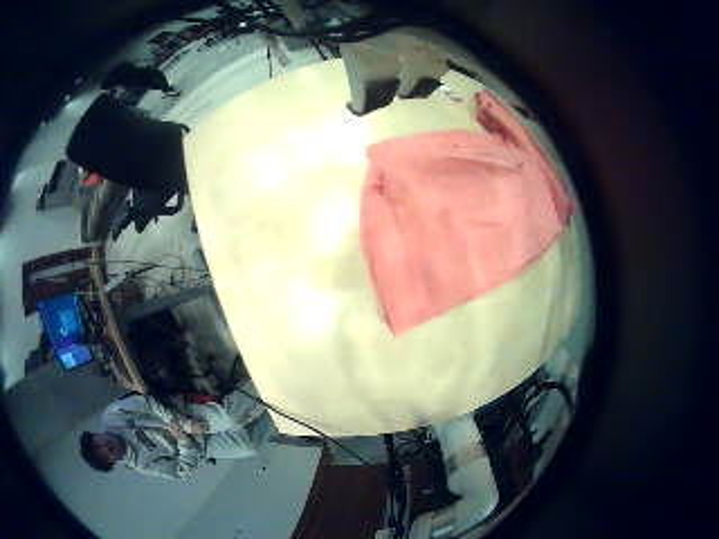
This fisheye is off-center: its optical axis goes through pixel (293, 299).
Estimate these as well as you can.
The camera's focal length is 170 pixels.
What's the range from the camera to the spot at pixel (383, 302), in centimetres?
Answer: 19.6cm
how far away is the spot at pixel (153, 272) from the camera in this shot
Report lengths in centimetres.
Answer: 153.4cm
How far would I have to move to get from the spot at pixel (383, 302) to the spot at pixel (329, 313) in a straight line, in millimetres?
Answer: 78mm
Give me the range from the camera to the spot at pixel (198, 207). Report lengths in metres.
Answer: 0.273m
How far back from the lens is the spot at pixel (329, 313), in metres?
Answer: 0.243m
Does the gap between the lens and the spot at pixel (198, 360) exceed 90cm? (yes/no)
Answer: yes
